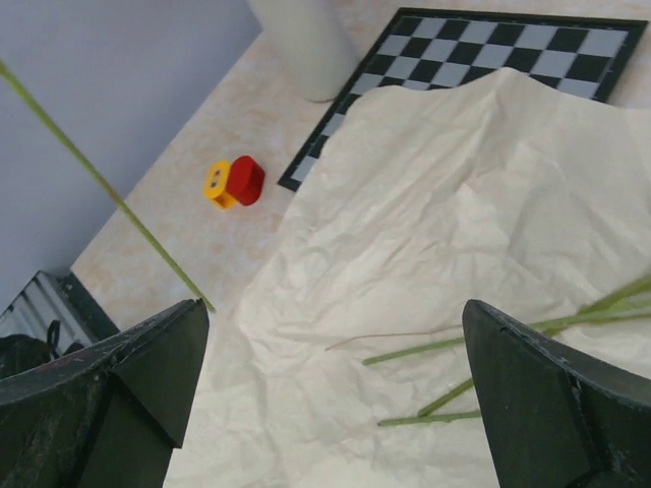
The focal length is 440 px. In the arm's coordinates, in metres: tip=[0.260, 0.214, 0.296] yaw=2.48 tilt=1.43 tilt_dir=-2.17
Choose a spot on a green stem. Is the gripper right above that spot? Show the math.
Green stem: at (449, 417)
Spot straight below the gripper: (468, 431)
Offset right in the picture ≈ -0.015 m
Offset up in the picture ≈ 0.013 m
Picture right, in the arm's axes = (cos(yaw), sin(yaw)) = (cos(2.48), sin(2.48)) = (-0.789, 0.614)
Picture up, in the arm's axes = (-sin(yaw), cos(yaw)) = (-0.614, -0.789)
Move = offset right × picture right + offset up × picture up = -0.015 × (-0.789, 0.614) + 0.013 × (-0.614, -0.789) = (0.004, -0.019) m
Goal = tip + move = (0.260, 0.214) + (0.004, -0.019) = (0.264, 0.195) m
Length of the move = √(0.004² + (-0.019)²) = 0.019 m
Lined up (within 0.02 m)? 0.019 < 0.02, so yes
